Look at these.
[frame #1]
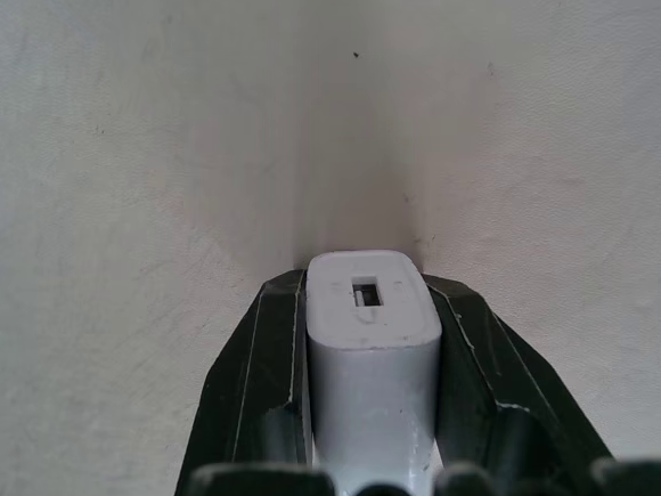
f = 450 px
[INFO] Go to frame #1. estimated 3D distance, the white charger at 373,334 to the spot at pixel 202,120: 0.05 m
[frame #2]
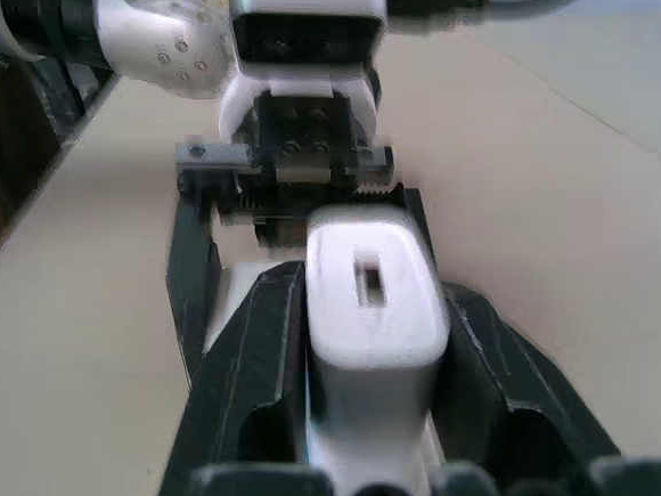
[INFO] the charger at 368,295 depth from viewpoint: 0.08 m
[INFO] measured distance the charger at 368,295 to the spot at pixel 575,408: 0.04 m
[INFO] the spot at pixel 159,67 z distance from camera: 0.23 m
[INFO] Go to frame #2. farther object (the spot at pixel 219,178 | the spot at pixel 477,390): the spot at pixel 219,178
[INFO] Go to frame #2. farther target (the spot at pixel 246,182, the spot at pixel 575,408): the spot at pixel 246,182
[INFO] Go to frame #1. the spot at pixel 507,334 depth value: 0.07 m
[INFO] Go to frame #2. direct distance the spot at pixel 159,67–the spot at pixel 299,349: 0.21 m
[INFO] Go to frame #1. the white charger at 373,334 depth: 0.07 m
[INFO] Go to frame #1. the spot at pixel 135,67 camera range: 0.09 m
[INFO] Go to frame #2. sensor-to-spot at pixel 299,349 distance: 0.07 m
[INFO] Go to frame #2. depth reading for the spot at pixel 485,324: 0.07 m
